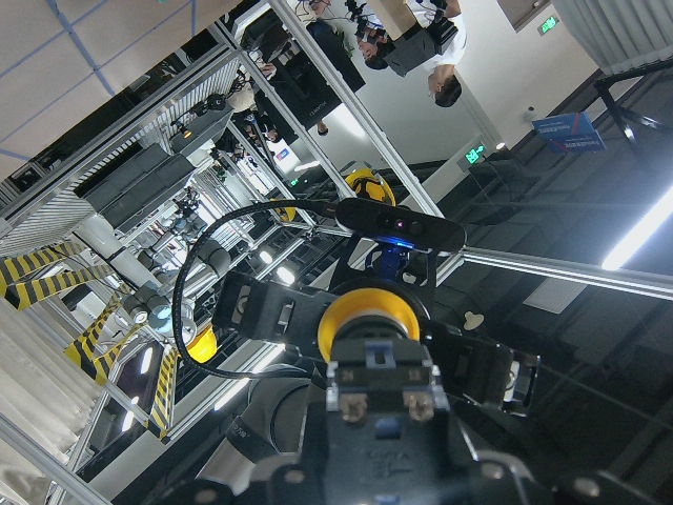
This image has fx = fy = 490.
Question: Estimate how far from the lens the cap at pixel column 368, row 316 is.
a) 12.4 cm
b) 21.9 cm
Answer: b

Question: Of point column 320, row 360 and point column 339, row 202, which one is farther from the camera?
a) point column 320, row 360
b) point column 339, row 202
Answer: b

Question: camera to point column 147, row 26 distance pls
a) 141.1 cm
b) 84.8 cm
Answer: b

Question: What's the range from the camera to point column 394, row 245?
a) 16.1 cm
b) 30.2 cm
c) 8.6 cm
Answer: b

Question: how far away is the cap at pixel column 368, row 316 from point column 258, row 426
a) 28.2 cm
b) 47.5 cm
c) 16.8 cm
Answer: a

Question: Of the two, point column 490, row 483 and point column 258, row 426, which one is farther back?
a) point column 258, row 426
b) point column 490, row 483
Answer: a

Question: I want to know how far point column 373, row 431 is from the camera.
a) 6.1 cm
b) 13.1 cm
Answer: b

